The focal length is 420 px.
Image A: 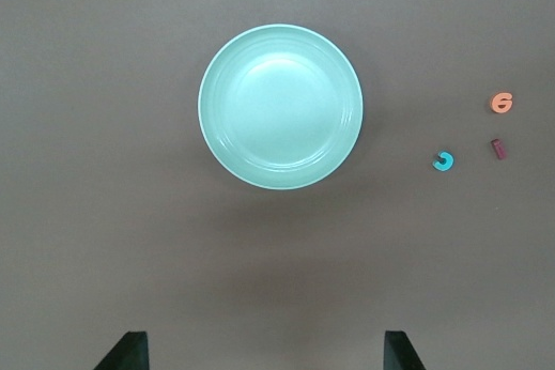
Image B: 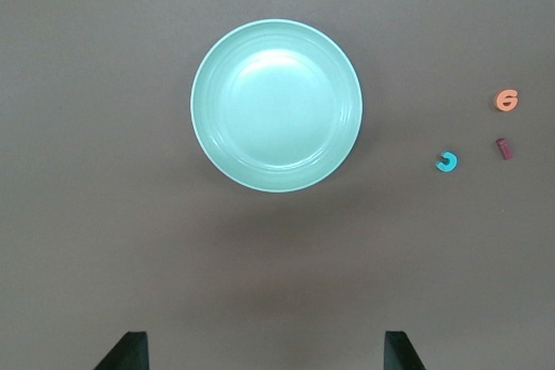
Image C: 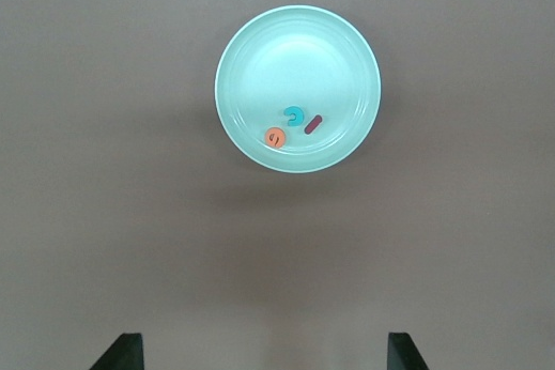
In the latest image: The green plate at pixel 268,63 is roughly 0.197 m across.
